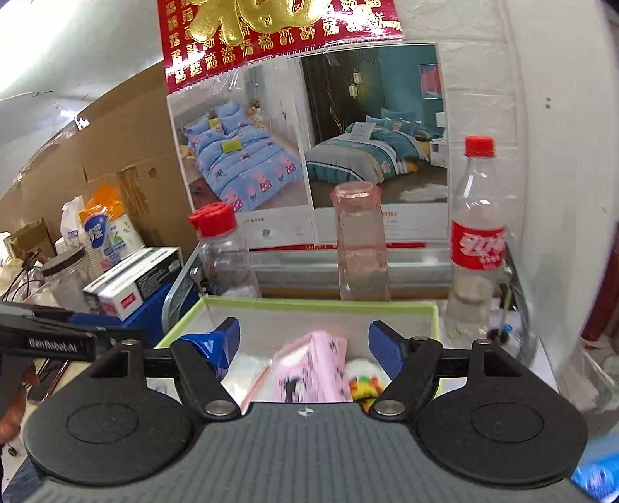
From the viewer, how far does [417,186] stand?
0.356 metres

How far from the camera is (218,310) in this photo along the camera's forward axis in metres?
0.337

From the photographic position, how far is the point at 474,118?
0.973ft

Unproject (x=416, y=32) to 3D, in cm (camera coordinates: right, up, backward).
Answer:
(13.7, 27.6, -26.2)

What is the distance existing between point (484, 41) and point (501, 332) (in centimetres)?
36.9

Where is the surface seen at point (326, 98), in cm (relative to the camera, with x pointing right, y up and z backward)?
(2.5, 19.6, -32.8)

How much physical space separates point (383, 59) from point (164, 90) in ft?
1.107

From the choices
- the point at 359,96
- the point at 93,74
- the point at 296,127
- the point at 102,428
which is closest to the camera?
the point at 102,428

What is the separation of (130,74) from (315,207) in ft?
1.415

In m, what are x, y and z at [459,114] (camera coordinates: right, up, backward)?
(0.195, 0.177, -0.299)

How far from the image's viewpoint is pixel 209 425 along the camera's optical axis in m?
0.050

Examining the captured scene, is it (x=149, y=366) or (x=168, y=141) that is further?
(x=168, y=141)

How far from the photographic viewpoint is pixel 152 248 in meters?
0.440

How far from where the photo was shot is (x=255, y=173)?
0.395 metres

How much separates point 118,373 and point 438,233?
395mm

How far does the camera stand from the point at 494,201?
0.218 meters

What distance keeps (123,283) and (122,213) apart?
0.203 meters

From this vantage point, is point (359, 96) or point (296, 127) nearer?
point (359, 96)

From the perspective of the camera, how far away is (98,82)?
1.345 ft

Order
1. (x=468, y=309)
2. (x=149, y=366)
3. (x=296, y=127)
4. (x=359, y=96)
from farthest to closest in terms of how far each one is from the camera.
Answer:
(x=296, y=127) > (x=359, y=96) > (x=468, y=309) > (x=149, y=366)

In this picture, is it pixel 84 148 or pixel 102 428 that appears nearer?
pixel 102 428

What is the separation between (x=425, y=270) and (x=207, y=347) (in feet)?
0.967

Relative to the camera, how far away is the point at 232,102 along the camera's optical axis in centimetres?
35.4
